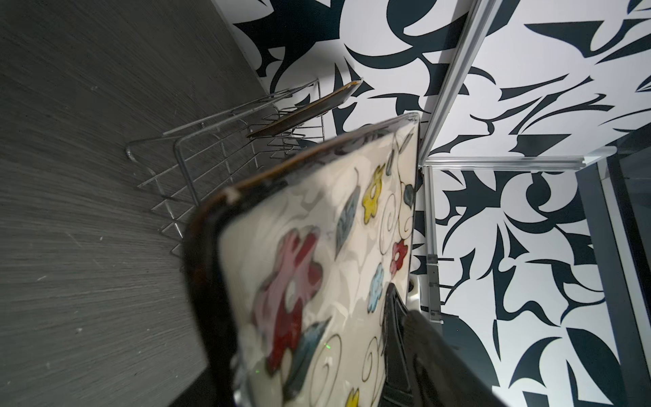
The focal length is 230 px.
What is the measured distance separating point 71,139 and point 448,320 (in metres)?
0.87

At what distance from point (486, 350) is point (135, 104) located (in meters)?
0.94

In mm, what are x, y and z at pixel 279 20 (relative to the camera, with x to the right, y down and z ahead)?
(-97, -289, 403)

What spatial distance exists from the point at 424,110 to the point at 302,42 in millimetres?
349

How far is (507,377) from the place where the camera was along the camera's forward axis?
64.7cm

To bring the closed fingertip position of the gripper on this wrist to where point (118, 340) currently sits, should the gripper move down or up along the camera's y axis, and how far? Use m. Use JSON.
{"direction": "down", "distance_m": 0.082}

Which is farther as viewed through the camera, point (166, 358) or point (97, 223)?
point (166, 358)

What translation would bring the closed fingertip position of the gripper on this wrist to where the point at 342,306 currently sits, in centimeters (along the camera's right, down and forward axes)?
(0.5, 0.0, 1.7)

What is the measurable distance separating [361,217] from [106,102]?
0.26 m

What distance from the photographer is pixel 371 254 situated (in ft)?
0.48

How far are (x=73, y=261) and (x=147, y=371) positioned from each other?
0.15 m

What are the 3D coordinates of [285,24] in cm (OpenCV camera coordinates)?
(-8.7, -28.7, 40.8)

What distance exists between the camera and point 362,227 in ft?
0.41

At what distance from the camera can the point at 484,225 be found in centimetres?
76.8

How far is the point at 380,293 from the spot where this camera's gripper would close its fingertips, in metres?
0.10

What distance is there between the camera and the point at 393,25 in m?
0.40

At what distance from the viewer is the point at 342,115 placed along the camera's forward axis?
0.65 metres

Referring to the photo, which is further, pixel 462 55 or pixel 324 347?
pixel 462 55

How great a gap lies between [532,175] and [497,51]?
55.7 centimetres

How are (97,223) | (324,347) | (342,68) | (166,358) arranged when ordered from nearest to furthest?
1. (324,347)
2. (97,223)
3. (166,358)
4. (342,68)

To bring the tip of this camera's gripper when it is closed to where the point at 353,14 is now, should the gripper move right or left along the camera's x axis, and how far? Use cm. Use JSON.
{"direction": "right", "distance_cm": 3.5}

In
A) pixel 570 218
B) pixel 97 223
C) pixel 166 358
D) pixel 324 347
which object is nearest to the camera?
pixel 324 347

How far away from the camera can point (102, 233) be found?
20.6 cm

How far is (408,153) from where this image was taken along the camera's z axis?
0.19 metres

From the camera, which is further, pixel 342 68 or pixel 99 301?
pixel 342 68

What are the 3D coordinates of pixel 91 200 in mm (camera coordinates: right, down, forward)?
(-211, 5, 197)

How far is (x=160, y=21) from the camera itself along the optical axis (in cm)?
25.6
